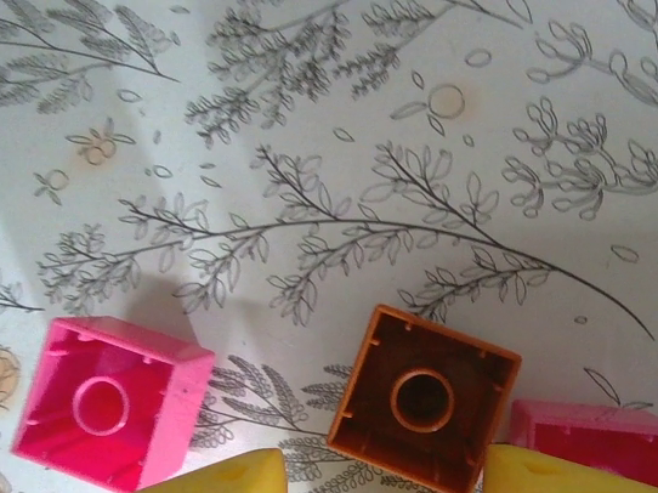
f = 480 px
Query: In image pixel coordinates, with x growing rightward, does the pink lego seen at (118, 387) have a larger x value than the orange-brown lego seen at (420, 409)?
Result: no
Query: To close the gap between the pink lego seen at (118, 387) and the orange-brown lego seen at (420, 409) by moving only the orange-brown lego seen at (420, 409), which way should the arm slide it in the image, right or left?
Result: left
